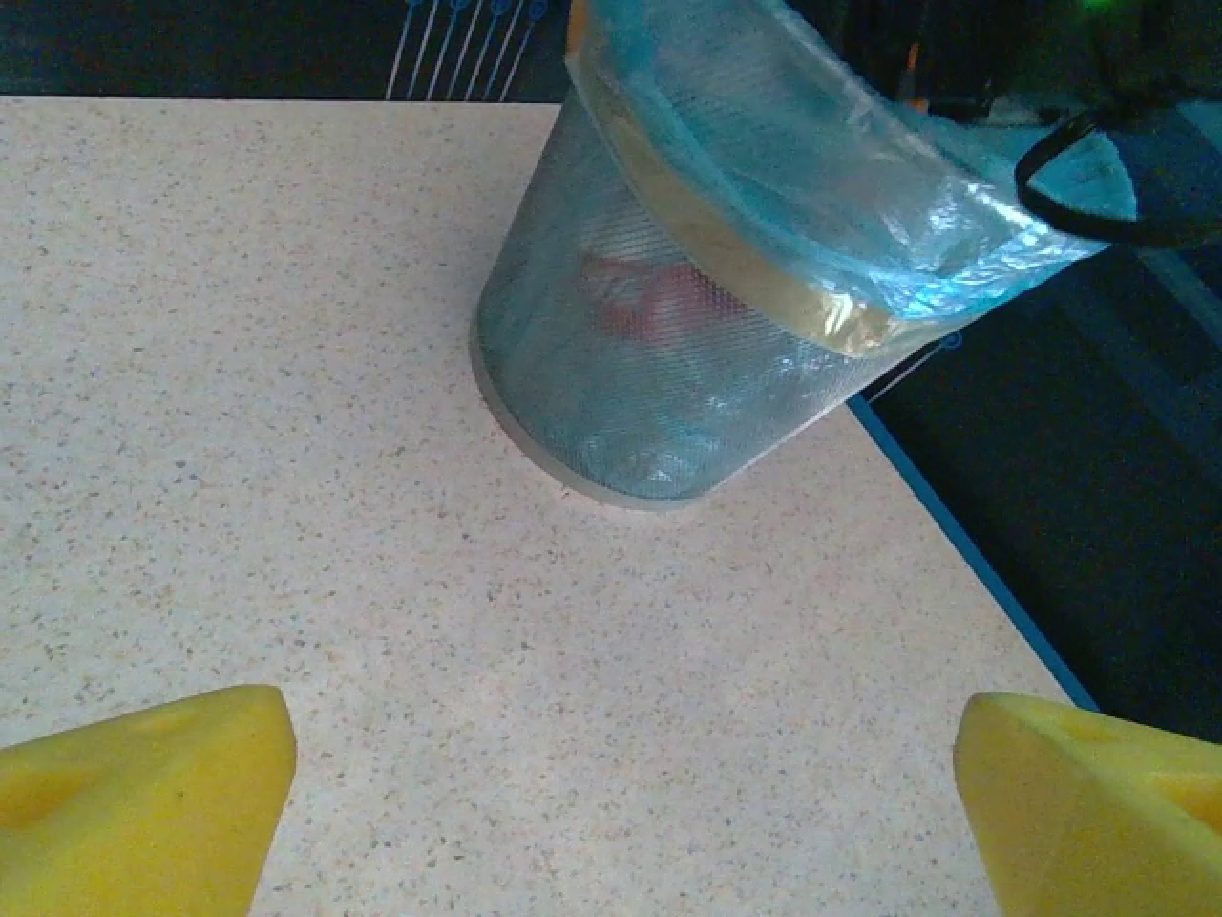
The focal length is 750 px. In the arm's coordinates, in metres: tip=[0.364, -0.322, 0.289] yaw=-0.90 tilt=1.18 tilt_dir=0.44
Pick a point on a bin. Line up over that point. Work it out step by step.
Bin: at (650, 363)
Spot straight below the gripper: below the picture
Error right in the picture ≈ 0.096 m
Error up in the picture ≈ 0.233 m
Picture right, in the arm's axes = (cos(yaw), sin(yaw)) = (cos(-0.90), sin(-0.90)) = (0.622, -0.783)
Picture up, in the arm's axes = (-sin(yaw), cos(yaw)) = (0.783, 0.622)
Move = error right × picture right + error up × picture up = 0.096 × (0.622, -0.783) + 0.233 × (0.783, 0.622) = (0.242, 0.070) m
Goal = tip + move = (0.364, -0.322) + (0.242, 0.070) = (0.606, -0.252) m
Length of the move = √(0.242² + 0.070²) = 0.252 m
Already lined up (within 0.02 m)? 0.252 ≥ 0.02, so no
